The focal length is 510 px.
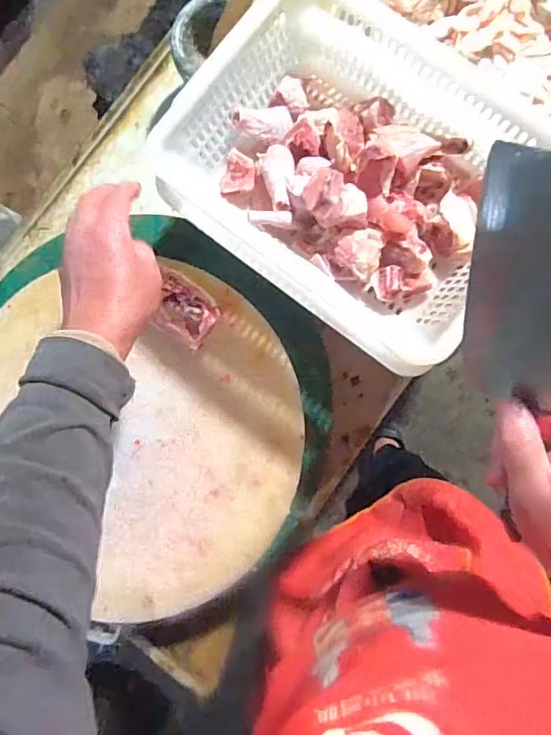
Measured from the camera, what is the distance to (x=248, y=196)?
0.527 meters

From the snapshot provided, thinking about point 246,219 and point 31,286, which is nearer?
point 246,219

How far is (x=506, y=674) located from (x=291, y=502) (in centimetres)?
31.5

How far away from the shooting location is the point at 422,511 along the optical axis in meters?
0.748

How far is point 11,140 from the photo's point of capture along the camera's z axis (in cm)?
171.7

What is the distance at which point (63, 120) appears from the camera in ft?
5.271

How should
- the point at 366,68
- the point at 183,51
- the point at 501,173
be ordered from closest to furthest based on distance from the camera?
1. the point at 501,173
2. the point at 366,68
3. the point at 183,51

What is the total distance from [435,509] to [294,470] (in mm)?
235

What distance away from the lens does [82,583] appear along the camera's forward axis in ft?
1.159

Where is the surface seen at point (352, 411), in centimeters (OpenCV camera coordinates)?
(10.4, 5.7, 69.2)

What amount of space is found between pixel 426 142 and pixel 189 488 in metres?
0.462

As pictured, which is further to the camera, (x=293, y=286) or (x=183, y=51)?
(x=183, y=51)

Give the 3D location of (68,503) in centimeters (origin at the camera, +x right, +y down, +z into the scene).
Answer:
(-13.5, 8.7, 35.2)

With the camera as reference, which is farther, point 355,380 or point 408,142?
point 355,380

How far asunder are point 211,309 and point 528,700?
1.382 feet

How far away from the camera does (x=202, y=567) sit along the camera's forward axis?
0.613 m

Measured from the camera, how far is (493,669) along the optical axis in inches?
12.36

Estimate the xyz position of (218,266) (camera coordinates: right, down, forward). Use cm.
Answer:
(-7.5, -13.4, 66.2)

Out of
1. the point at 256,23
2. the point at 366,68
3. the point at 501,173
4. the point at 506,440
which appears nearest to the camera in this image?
the point at 501,173

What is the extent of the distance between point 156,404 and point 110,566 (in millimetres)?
187

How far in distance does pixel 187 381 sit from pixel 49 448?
260mm

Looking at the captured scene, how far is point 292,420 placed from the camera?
0.596 meters

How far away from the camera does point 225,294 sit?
0.593 meters
